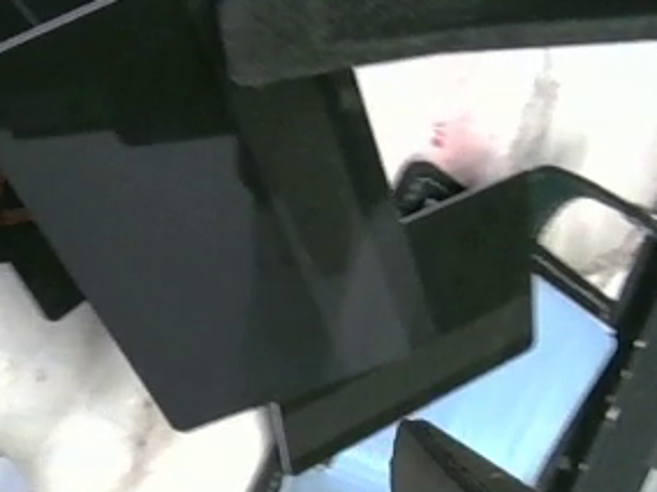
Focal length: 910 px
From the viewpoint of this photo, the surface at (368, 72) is 22 cm away.
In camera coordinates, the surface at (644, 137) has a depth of 30 cm.
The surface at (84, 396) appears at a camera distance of 19 cm.
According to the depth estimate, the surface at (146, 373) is 16 cm from the camera.
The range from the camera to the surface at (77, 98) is 13 cm.
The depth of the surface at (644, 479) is 36 cm.
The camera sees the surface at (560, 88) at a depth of 27 cm.
